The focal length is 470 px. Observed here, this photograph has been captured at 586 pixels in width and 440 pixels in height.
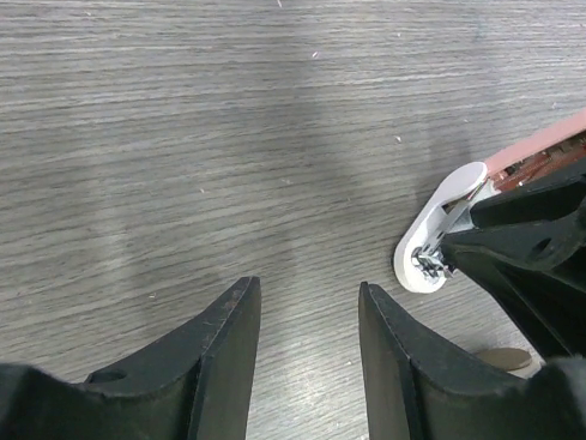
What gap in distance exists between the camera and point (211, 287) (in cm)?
17.9

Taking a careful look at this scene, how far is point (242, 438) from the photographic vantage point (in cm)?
11.7

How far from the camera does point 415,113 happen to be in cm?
22.4

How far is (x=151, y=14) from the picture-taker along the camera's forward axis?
0.176 meters

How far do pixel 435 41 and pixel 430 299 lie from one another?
12.7 centimetres

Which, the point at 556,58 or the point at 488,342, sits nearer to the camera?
the point at 488,342

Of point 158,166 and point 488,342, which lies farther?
point 488,342

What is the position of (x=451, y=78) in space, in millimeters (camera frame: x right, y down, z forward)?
(80, -71, 235)

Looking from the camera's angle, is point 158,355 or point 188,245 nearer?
point 158,355

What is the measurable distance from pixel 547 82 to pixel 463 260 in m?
0.153

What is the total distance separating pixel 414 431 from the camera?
0.068 meters

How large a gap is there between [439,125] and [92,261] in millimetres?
168

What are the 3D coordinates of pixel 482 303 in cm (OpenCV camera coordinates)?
(9.7, 4.3, 23.5)

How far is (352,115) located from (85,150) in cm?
11.0

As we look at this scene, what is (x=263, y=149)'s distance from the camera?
0.626 ft

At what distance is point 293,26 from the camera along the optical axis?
0.655 ft

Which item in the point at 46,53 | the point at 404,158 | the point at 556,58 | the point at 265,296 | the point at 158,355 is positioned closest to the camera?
the point at 158,355

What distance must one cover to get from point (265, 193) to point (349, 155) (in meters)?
0.044

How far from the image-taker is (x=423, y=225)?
0.211 metres

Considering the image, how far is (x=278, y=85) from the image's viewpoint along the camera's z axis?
19.5 cm

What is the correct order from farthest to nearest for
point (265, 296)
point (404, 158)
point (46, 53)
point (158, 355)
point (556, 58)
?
point (556, 58)
point (404, 158)
point (265, 296)
point (46, 53)
point (158, 355)

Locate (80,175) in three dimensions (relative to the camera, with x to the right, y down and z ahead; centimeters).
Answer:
(-7.2, -1.5, 16.2)

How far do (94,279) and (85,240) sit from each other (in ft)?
0.045
